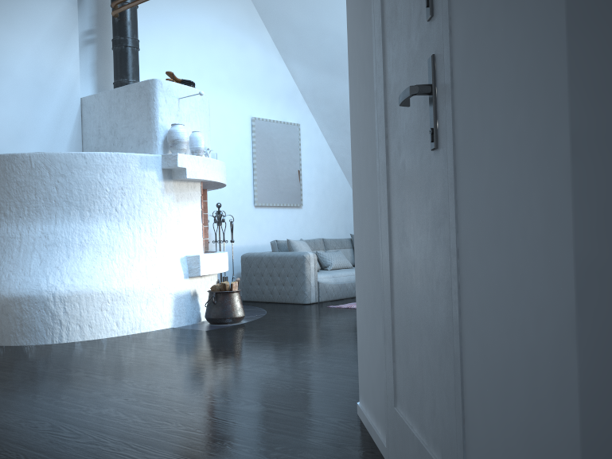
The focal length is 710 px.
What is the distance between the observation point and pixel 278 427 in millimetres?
2940

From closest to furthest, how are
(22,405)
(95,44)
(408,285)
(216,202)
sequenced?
(408,285)
(22,405)
(95,44)
(216,202)

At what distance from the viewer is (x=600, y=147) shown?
0.91m

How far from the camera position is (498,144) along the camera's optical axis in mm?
1219

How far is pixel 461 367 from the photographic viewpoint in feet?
4.87

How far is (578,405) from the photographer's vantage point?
94cm

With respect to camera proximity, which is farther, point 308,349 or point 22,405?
point 308,349

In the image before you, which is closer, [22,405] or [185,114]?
[22,405]

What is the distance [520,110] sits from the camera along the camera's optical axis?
111 centimetres

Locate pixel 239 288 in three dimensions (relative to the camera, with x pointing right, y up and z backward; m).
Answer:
(-0.86, -0.77, -9.17)

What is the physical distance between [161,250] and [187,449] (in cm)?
390

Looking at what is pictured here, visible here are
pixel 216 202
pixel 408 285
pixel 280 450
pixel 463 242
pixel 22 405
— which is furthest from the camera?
pixel 216 202

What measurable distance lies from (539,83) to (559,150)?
0.40 ft

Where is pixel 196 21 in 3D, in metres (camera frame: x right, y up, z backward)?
(-1.36, 2.58, -8.74)

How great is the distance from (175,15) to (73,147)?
2.33m

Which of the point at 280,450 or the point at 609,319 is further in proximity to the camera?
the point at 280,450

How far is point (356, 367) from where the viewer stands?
421 cm

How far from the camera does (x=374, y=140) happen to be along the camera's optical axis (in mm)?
2556

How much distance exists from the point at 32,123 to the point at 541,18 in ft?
21.6

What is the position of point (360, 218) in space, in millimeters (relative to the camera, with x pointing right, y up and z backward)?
(226, 46, -2923)

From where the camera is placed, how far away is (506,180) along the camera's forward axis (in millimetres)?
1184

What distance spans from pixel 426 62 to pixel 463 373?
0.75m

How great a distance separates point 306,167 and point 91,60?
3.68 m
